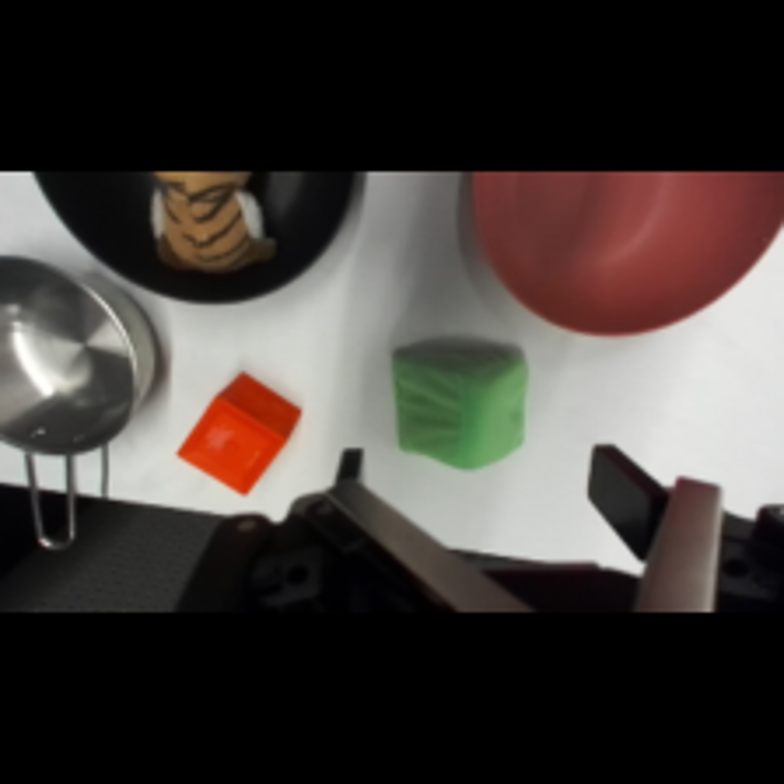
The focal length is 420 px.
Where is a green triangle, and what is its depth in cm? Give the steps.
Pixel: (460, 400)
Edges: (397, 404), (523, 404)
Apparent size = 523 - 397 = 126 px
Real size ≈ 9.3 cm
Distance from the camera = focal length × real size / apparent size = 420 × 9.3 / 126 = 31.0 cm
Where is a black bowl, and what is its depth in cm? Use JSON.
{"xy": [110, 229], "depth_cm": 24.9}
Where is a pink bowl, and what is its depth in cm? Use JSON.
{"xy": [621, 246], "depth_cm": 28.6}
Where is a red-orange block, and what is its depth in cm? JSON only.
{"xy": [239, 432], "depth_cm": 28.9}
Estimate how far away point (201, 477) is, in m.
0.357
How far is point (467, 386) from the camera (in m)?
0.282
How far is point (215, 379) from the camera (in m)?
0.328
